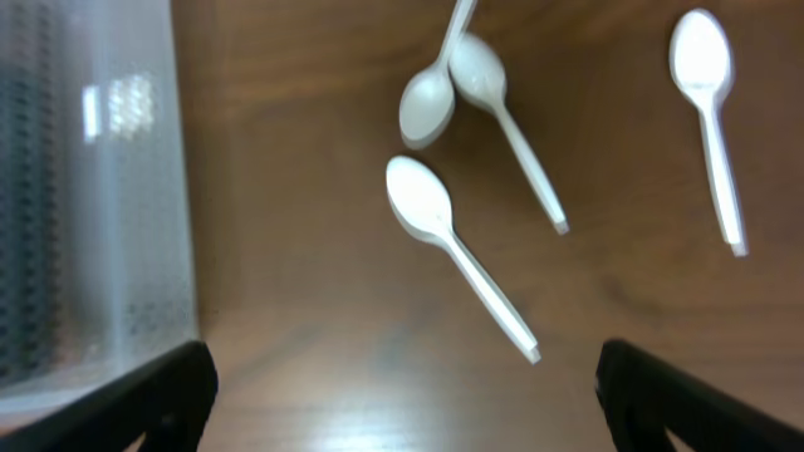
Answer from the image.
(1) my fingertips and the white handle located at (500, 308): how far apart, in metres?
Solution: 0.213 m
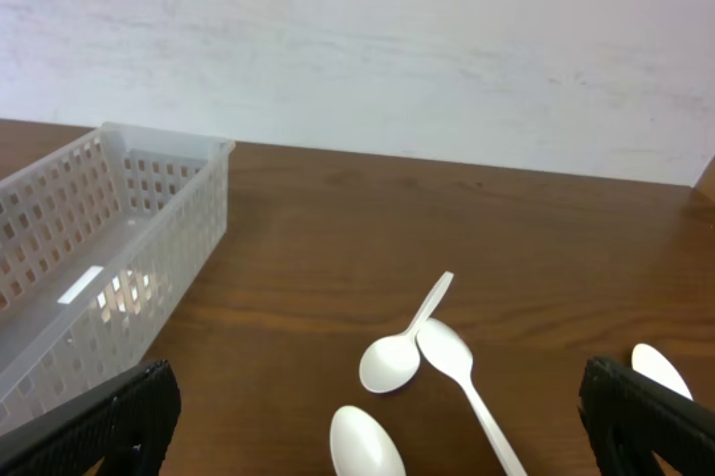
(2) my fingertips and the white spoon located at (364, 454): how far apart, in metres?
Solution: 0.175 m
